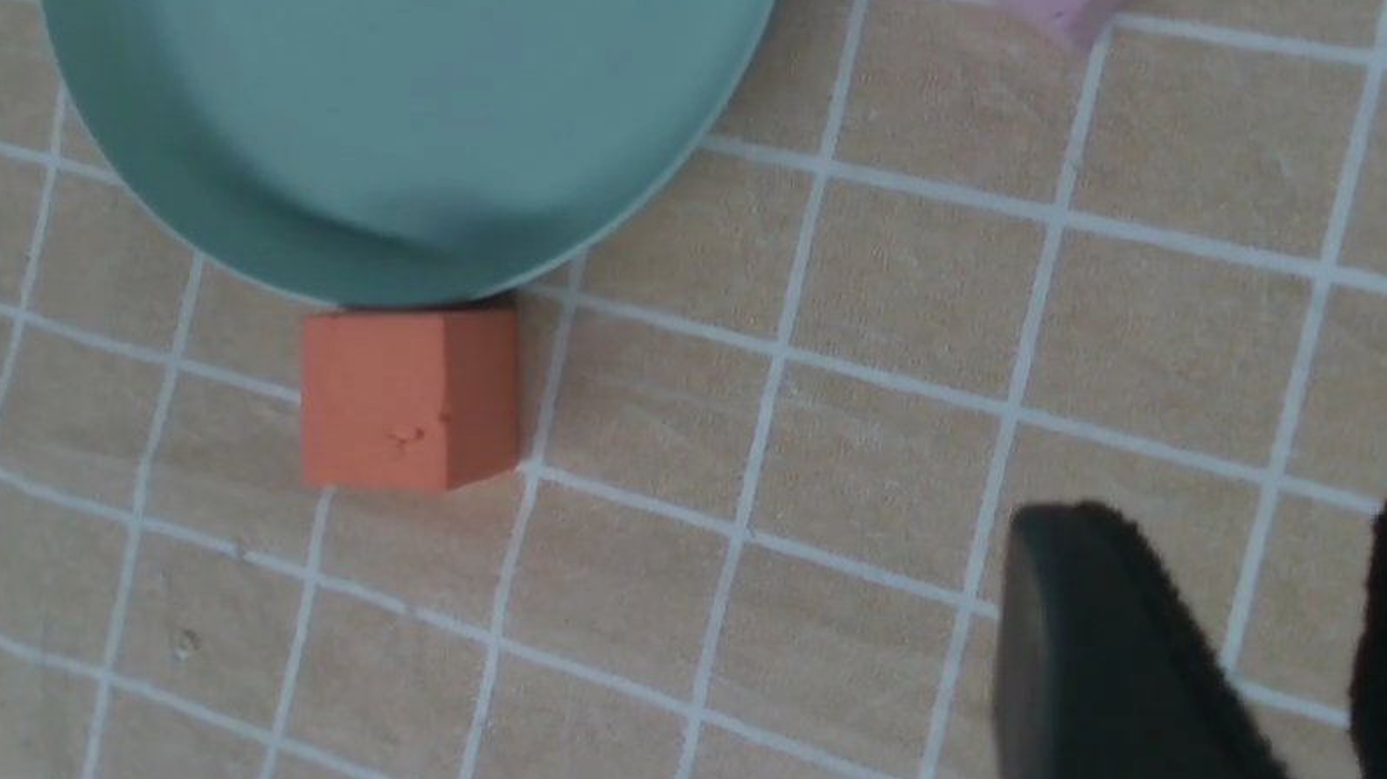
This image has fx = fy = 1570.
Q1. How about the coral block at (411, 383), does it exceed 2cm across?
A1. Yes.

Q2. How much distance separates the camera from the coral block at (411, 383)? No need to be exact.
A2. Roughly 32cm.

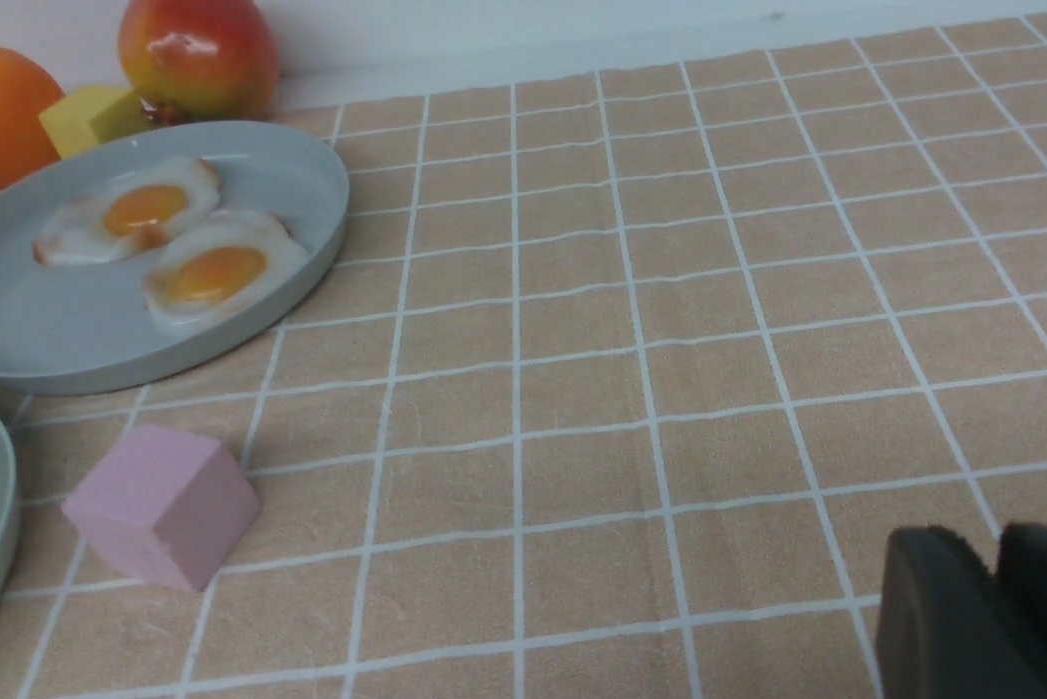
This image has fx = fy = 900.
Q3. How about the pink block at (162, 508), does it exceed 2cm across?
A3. Yes.

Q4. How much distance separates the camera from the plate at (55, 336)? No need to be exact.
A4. Roughly 37cm.

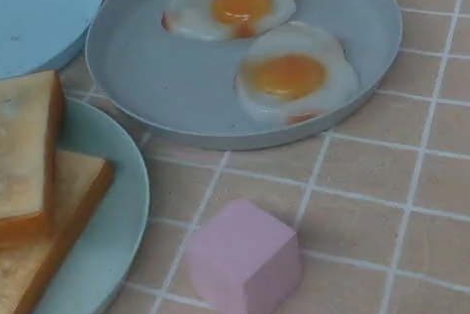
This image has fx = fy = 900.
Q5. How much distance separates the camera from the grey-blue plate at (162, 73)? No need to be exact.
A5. Roughly 52cm.

